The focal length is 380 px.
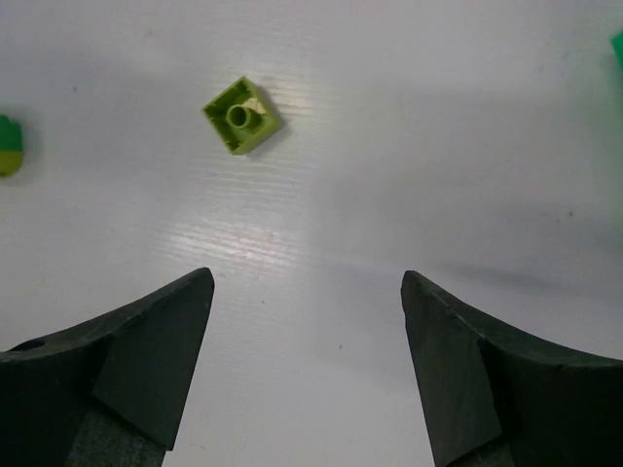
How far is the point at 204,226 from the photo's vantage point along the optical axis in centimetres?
25.3

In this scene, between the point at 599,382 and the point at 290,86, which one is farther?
the point at 290,86

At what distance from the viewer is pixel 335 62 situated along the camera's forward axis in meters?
0.224

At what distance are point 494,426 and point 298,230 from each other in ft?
0.604

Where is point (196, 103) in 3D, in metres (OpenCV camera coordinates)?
(-0.078, -0.081, 0.239)

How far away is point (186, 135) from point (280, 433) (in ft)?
0.710

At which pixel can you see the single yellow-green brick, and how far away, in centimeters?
(242, 115), 22.5 centimeters

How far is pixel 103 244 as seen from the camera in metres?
0.266

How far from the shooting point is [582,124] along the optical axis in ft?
0.693

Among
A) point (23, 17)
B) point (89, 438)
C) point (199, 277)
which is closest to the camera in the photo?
point (89, 438)

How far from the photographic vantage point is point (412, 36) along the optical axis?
21.6 centimetres

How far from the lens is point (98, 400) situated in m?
0.076

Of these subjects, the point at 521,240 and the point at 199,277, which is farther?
the point at 521,240

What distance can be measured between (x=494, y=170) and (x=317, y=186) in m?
0.105

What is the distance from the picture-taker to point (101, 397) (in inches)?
3.01

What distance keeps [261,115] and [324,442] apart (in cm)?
22.6

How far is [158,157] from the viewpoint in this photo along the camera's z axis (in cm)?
24.9

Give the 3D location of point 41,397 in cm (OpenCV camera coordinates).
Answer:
(-4.4, 2.6, 6.0)
